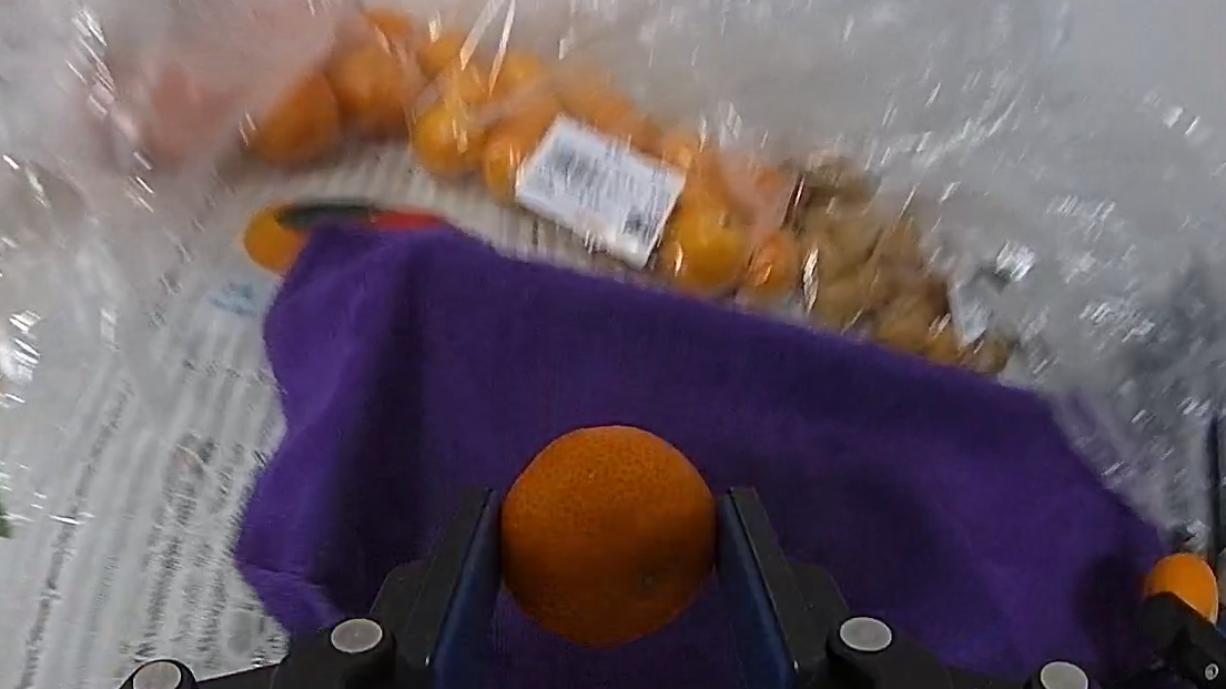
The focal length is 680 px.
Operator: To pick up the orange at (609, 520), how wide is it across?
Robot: 0.037 m
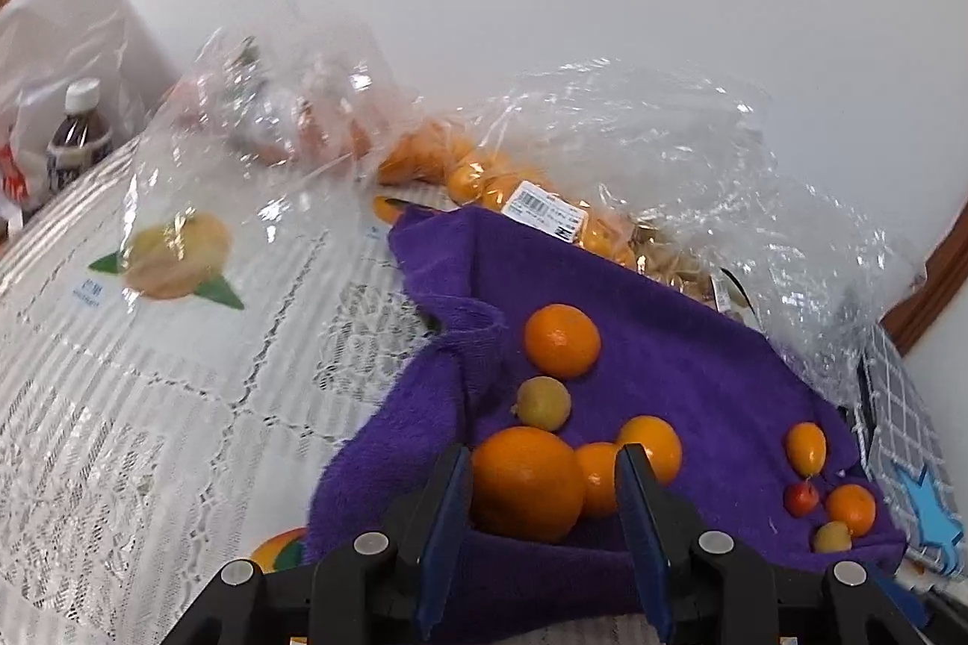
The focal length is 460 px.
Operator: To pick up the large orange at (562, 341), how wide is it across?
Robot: 0.040 m
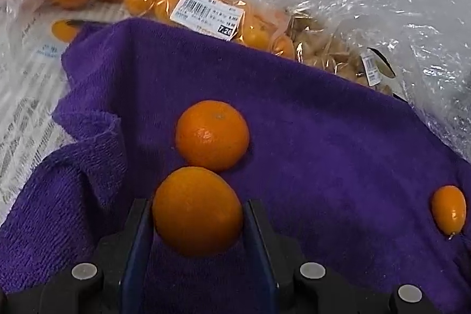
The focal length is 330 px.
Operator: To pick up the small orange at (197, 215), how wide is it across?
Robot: 0.033 m
